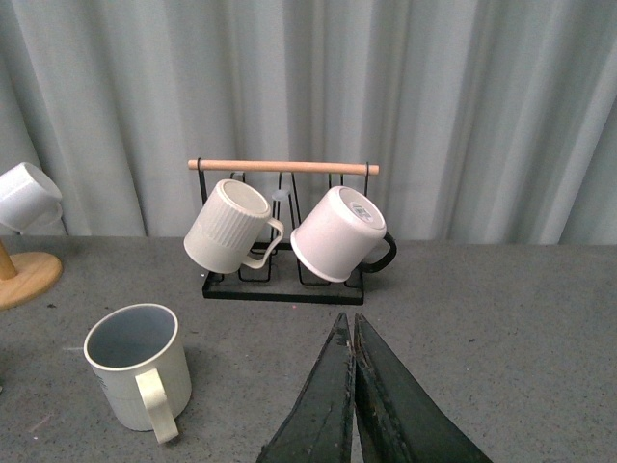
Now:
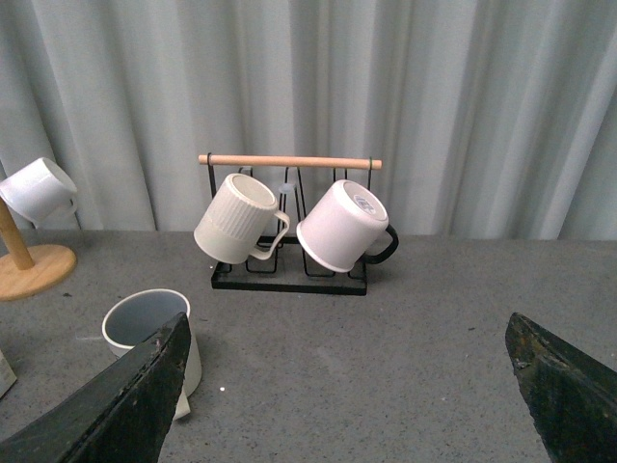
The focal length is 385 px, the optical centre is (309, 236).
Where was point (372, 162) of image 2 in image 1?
[369, 167]
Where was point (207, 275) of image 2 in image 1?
[199, 284]
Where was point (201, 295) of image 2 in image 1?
[191, 305]
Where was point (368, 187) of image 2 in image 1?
[365, 192]
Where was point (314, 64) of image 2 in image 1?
[309, 64]
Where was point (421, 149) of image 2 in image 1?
[419, 152]
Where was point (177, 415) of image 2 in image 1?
[165, 438]
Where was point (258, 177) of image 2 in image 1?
[251, 182]
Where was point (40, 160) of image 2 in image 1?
[22, 165]
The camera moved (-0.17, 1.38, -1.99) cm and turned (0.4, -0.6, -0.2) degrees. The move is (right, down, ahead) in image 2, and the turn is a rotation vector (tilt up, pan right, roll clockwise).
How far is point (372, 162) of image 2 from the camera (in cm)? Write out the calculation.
Match in image 1: (369, 167)
Lens distortion: small
With the camera's turn undone = (369, 167) rotated by (-0.4, 0.6, 0.2) degrees = (373, 170)
Parallax in y = 170 − 162 = 8 px, too small to triangulate
Depth ≈ 51.2 cm
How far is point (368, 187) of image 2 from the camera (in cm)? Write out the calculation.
Match in image 1: (365, 192)
Lens distortion: small
With the camera's turn undone = (365, 192) rotated by (-0.4, 0.6, 0.2) degrees = (369, 195)
Parallax in y = 195 − 187 = 8 px, too small to triangulate
Depth ≈ 54.2 cm
